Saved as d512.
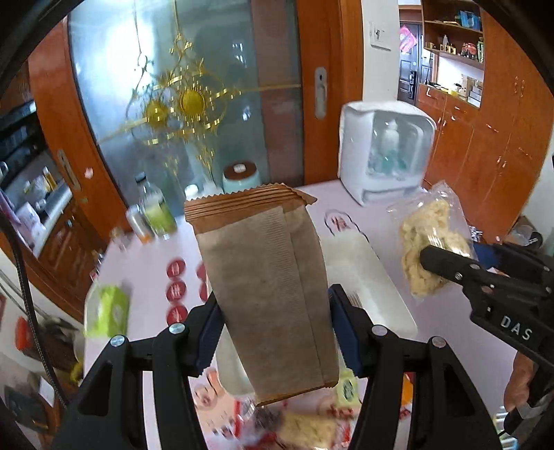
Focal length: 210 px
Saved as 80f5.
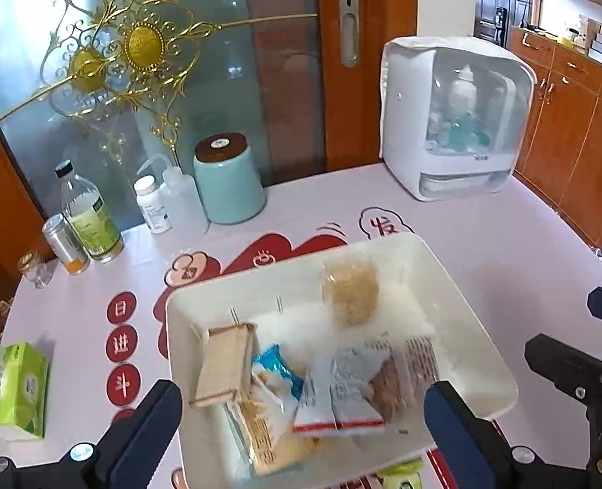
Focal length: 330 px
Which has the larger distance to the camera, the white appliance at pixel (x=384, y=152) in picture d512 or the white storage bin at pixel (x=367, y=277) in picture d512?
the white appliance

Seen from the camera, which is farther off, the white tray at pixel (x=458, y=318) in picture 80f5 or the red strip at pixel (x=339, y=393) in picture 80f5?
the white tray

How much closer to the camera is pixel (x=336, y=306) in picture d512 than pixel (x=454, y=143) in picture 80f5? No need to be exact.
413 millimeters

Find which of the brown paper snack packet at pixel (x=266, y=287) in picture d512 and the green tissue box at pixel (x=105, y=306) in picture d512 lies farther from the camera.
the green tissue box

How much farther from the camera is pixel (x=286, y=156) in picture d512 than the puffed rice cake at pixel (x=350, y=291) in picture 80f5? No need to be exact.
253 millimeters

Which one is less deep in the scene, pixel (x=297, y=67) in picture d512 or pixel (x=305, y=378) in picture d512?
pixel (x=305, y=378) in picture d512

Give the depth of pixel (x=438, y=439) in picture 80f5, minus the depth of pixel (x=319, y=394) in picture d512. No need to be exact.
-193 millimeters

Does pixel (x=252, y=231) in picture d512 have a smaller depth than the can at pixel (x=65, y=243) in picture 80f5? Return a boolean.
true

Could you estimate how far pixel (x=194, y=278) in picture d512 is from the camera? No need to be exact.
467 millimeters

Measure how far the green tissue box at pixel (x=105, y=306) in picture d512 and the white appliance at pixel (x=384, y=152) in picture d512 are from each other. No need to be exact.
774 millimeters

